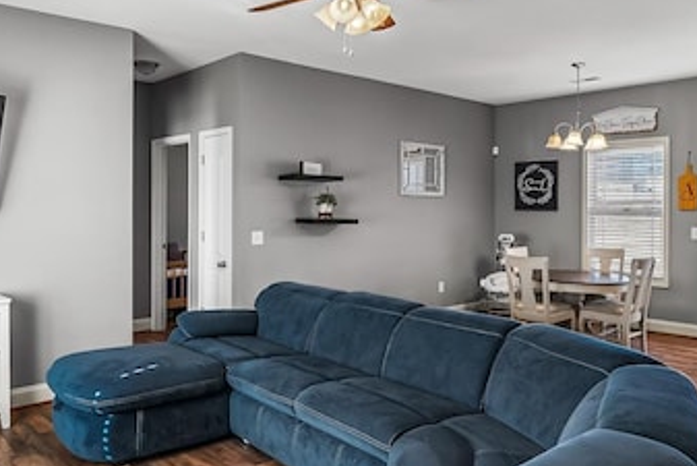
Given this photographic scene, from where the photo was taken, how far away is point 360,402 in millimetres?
2737

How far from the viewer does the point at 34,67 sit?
4201 millimetres

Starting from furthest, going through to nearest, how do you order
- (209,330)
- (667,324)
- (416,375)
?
(667,324) → (209,330) → (416,375)

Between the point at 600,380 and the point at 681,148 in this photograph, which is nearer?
the point at 600,380

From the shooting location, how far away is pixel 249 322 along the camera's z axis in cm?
425

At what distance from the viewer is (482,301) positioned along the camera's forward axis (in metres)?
7.80

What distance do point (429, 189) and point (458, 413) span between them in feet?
15.5

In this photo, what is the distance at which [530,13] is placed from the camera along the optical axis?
14.0ft

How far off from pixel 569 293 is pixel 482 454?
3702 mm

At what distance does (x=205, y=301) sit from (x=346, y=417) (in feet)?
11.3

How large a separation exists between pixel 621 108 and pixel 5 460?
6661 mm

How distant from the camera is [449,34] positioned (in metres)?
4.79

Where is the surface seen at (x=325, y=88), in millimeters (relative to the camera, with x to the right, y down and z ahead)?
(-223, -1446, 6002)

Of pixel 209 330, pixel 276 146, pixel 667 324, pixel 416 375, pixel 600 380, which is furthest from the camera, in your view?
pixel 667 324

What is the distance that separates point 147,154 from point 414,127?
3001 millimetres

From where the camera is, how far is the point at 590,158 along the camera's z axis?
7240 mm

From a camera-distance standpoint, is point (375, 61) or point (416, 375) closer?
point (416, 375)

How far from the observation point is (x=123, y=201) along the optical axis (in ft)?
15.2

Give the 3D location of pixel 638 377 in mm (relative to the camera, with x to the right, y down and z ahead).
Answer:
(932, 463, 1965)

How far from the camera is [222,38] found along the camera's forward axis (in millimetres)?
4883

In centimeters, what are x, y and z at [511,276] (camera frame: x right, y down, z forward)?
(146, 38, 541)

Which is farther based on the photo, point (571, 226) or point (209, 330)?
point (571, 226)

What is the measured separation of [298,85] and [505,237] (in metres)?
3.51
